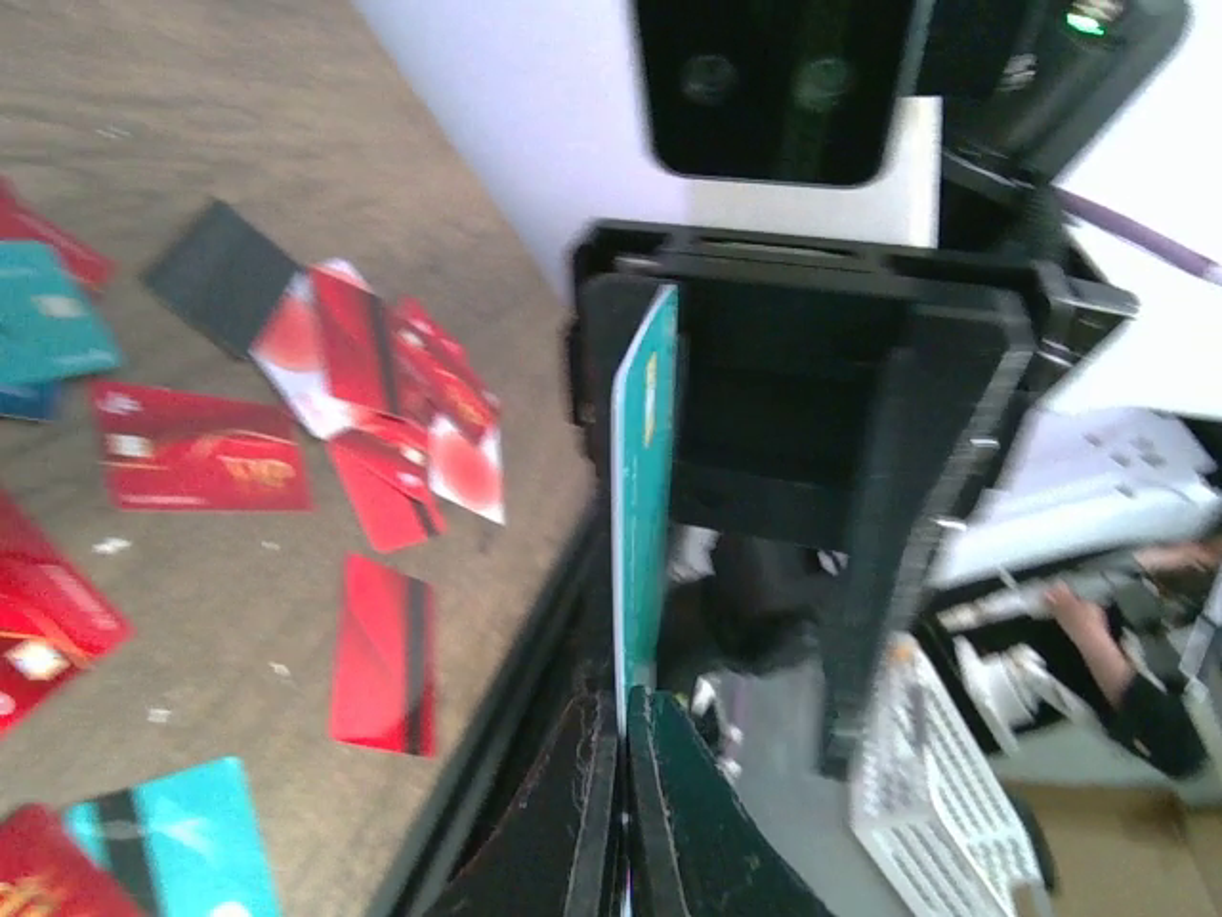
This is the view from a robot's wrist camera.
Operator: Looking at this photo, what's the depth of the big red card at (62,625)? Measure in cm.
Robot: 23.2cm.
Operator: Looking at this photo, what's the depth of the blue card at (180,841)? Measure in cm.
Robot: 23.1cm.
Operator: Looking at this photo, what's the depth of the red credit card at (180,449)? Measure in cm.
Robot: 29.5cm.
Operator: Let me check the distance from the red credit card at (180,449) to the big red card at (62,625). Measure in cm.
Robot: 8.4cm.
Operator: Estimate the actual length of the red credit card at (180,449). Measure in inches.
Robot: 3.2in.
